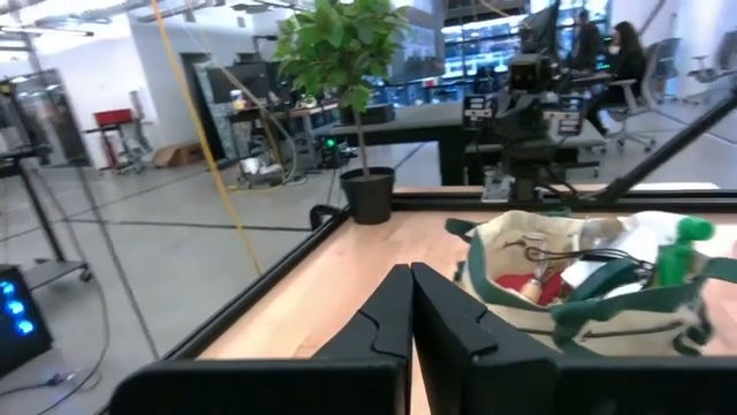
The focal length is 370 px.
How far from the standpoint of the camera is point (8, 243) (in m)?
3.37

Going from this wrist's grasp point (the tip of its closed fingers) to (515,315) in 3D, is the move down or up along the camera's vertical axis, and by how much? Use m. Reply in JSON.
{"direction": "down", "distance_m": 0.049}

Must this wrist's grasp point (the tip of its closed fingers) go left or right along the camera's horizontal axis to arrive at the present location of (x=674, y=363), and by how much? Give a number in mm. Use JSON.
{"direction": "right", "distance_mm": 18}

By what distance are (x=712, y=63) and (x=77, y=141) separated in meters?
8.30

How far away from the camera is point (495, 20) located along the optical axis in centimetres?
426.9

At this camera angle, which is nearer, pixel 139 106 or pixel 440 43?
pixel 440 43

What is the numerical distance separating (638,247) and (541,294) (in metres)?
0.09

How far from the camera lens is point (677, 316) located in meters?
0.23

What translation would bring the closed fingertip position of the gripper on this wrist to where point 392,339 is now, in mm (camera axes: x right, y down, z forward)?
(-7, 3, -46)

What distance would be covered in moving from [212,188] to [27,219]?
6.201ft

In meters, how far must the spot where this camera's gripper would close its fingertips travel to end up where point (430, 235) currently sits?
0.58

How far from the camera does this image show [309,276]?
0.59 m

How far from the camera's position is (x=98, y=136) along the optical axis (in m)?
5.69

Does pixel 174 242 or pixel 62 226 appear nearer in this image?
pixel 174 242

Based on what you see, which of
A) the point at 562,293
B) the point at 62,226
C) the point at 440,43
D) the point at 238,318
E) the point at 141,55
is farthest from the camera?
the point at 141,55

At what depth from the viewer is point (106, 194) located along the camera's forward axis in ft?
16.66

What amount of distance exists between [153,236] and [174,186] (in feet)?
6.67

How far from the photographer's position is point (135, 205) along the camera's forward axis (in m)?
4.54

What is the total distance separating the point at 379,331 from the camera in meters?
0.07

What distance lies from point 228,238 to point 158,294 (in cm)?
85.3

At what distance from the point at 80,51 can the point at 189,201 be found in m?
3.21

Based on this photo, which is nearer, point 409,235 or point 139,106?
point 409,235

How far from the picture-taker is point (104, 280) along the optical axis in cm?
264.1

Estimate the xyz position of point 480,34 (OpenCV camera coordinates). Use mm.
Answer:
(1270, -2060, 4310)

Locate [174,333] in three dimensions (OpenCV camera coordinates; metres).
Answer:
(-1.035, 0.642, 1.943)

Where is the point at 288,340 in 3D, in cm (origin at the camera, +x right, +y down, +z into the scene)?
(-10.0, 15.6, 44.8)

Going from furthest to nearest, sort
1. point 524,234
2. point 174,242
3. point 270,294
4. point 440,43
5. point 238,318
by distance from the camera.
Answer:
1. point 174,242
2. point 440,43
3. point 270,294
4. point 238,318
5. point 524,234
